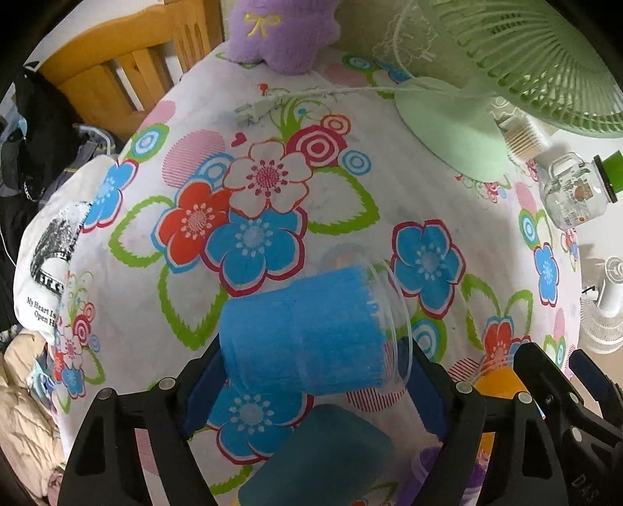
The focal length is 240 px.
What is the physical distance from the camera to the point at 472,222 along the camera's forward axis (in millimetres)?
199

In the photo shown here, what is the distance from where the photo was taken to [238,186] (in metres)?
0.176

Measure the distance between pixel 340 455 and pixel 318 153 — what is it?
22.0 centimetres

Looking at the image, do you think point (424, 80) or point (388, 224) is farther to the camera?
point (424, 80)

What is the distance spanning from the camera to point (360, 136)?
201mm

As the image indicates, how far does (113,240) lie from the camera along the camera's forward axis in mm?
155

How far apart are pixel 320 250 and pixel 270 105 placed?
157 mm

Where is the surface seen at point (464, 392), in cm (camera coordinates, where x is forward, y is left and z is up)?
(6.6, -5.5, -4.4)

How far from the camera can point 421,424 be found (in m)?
0.157

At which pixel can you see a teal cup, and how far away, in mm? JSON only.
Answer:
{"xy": [322, 455], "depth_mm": 100}

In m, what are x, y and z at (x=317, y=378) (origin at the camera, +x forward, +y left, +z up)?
(0.093, -0.002, -0.045)

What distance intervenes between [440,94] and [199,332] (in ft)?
1.144

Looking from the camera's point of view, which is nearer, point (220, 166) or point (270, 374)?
point (270, 374)

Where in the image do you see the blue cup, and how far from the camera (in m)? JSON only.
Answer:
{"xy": [308, 338], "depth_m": 0.093}

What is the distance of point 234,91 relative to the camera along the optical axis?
198 millimetres

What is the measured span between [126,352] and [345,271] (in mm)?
180

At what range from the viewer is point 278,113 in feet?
0.642

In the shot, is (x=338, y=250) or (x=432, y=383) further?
(x=338, y=250)

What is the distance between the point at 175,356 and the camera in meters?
0.147
